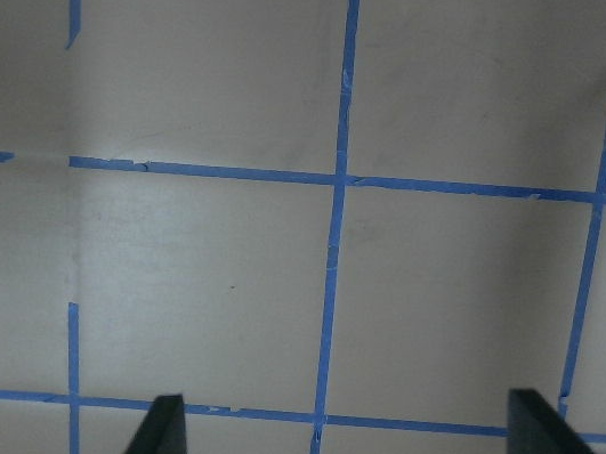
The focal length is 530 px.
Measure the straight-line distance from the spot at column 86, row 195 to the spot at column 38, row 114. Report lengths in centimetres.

About 8.4 centimetres apart.

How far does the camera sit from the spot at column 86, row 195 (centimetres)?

Maybe 49.3 centimetres.

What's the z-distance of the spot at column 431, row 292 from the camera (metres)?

It's 0.504 metres away.

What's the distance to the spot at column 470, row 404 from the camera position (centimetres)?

The camera is 52.5 centimetres from the spot at column 470, row 404.

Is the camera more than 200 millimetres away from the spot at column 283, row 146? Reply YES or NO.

YES

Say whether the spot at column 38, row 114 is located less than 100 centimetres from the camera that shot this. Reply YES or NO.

YES

